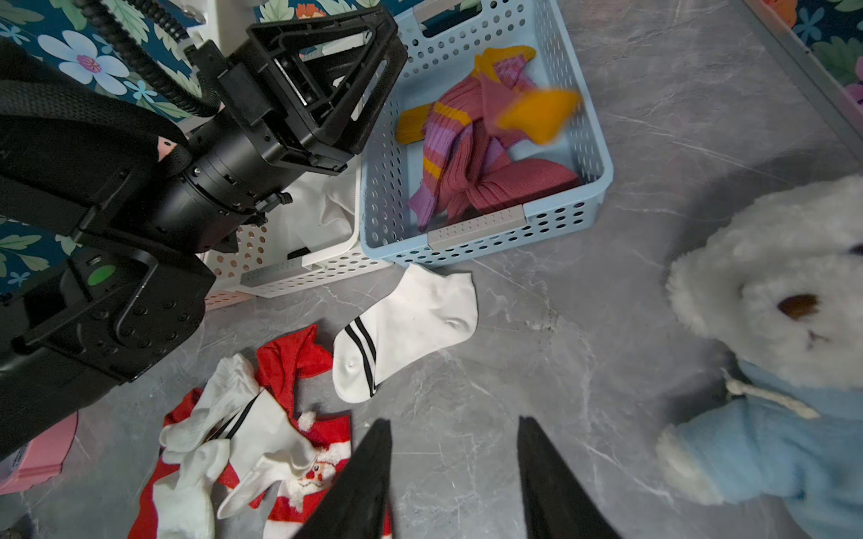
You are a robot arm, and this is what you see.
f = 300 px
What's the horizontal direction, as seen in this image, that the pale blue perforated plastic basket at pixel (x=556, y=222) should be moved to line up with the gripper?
left
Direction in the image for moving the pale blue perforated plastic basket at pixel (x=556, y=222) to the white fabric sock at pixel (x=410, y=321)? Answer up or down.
down
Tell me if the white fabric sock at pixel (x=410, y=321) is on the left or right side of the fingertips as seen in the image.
left
